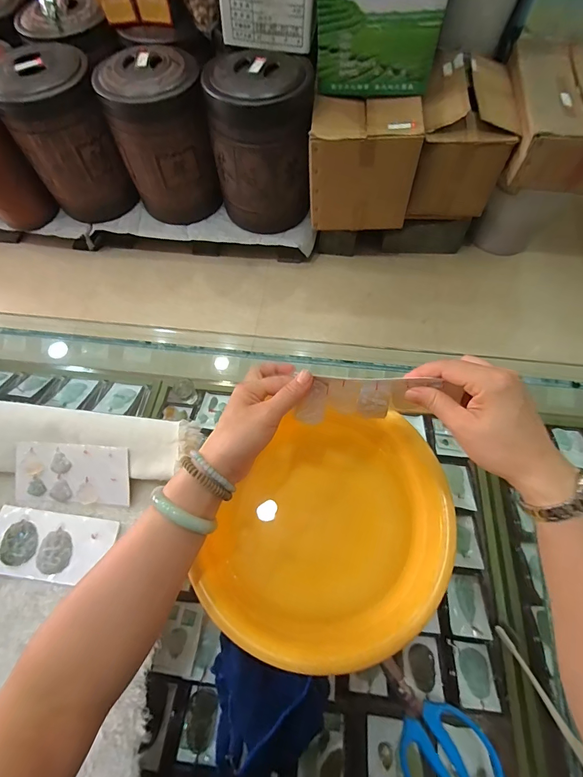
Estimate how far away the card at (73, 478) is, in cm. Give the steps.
Edge pixels: (15, 472), (129, 477)
Real span ~ 14.8 cm
Apparent span = sqrt((129 - 15)**2 + (477 - 472)**2) = 114 px
Focal length ~ 370 px
Depth = focal length * real span / apparent span = 370 * 14.8 / 114 = 48.0 cm
